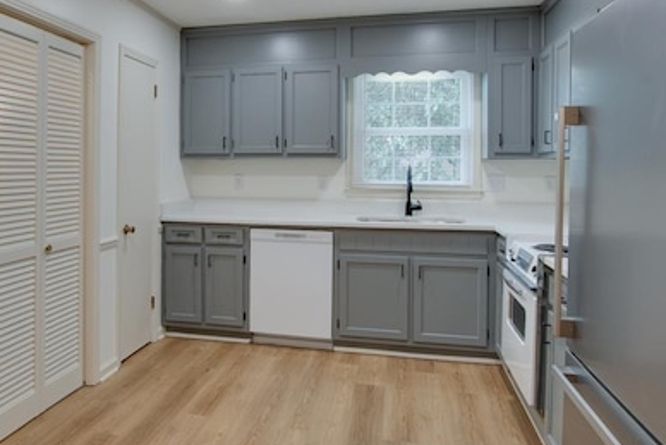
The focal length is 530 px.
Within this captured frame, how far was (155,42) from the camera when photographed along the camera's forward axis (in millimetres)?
3738

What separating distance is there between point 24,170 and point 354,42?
263 cm

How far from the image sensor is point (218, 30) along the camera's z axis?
4.18 m

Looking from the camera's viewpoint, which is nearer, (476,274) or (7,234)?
(7,234)

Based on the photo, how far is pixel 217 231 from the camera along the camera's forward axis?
3948 mm

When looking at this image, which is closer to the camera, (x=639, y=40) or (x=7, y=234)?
(x=639, y=40)

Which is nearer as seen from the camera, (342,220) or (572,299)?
(572,299)

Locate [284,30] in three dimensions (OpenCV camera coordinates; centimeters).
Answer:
(-40, -154, 413)

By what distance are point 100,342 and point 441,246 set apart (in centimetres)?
228

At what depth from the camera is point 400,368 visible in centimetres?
369

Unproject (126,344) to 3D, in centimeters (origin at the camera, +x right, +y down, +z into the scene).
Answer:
(-139, 82, 348)

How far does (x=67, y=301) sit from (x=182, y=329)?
1.35m

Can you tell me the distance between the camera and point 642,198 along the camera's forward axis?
1089 millimetres

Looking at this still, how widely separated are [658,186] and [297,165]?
354 centimetres

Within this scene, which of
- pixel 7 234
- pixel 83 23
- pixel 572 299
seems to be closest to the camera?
pixel 572 299

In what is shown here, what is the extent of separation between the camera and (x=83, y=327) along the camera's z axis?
9.89ft

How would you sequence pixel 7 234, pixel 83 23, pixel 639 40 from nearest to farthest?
pixel 639 40, pixel 7 234, pixel 83 23

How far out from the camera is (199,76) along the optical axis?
4.22m

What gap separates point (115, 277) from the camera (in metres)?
3.27

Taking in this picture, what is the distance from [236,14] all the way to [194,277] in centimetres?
203

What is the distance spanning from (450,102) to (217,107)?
1873 mm

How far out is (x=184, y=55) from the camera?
13.9ft

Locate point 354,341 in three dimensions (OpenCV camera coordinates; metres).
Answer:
(0.13, 0.83, 3.94)
